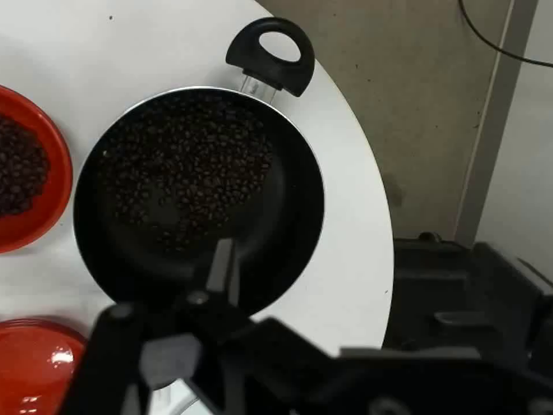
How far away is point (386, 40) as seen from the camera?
1359 millimetres

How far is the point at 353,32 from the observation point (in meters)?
1.320

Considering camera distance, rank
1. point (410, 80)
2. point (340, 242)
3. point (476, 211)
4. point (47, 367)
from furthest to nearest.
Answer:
point (476, 211), point (410, 80), point (340, 242), point (47, 367)

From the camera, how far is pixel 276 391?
8.3 centimetres

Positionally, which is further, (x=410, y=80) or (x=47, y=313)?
(x=410, y=80)

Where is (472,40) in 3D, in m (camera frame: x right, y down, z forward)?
(0.669, -0.571, 1.452)

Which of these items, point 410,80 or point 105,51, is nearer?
point 105,51

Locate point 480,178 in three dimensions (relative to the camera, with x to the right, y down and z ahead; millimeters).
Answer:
(741, -104, 1545)

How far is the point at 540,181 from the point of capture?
4.299ft

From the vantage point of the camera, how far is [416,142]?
149.2 centimetres

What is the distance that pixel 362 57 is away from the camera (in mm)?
1352

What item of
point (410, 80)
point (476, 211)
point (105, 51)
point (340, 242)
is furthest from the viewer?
point (476, 211)

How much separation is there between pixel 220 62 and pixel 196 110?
2.37 inches

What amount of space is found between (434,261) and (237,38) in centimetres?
92.6

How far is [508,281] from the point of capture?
0.133 m

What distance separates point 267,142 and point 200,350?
0.405 meters

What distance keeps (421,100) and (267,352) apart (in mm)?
1507

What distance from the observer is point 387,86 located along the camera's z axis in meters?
1.403

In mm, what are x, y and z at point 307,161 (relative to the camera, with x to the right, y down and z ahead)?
(33, -48, 441)

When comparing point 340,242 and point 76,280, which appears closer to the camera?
point 76,280

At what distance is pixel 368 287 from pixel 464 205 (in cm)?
116.3

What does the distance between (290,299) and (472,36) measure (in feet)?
4.240

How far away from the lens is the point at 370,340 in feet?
2.101
